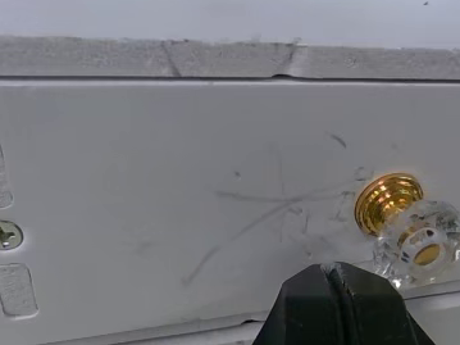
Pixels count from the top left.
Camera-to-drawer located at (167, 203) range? About 0.086 m
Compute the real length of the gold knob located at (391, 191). About 0.014 m
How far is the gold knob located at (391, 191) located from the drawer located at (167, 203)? About 0.042 m
